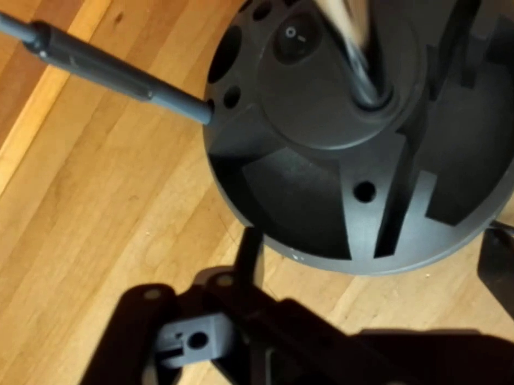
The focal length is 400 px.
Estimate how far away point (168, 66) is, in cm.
29.1
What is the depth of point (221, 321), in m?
0.113
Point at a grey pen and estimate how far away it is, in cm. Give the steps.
Position in the image: (101, 63)
Edges: (92, 82), (107, 53)
Size in the image = √((107 − 92)² + (82 − 53)²) = 33 px
Actual size ≈ 1.2 cm
Distance = focal length × actual size / size in the image = 400 × 1.2 / 33 = 14.5 cm
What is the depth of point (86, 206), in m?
0.300
